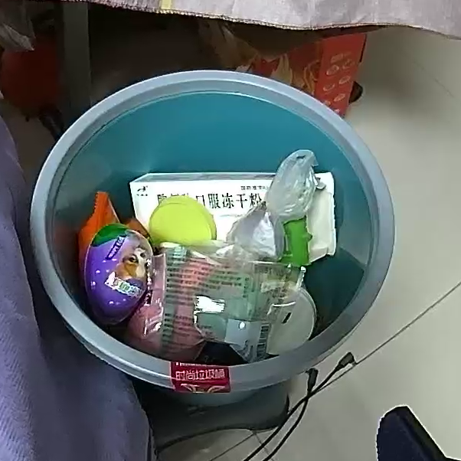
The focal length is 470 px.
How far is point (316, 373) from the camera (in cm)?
67.7
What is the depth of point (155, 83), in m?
0.330
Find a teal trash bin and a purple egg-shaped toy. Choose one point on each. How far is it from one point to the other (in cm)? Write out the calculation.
Teal trash bin: at (191, 121), depth ≈ 36.1 cm
Purple egg-shaped toy: at (114, 269), depth ≈ 30.8 cm
Gap across the image ≈ 13.1 cm
Depth gap = 36.1 − 30.8 = 5.3 cm
Straight-line distance = √(gap across the image² + depth gap²) = √(13.1² + 5.3²) = 14.1 cm
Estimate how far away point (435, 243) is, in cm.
75.0
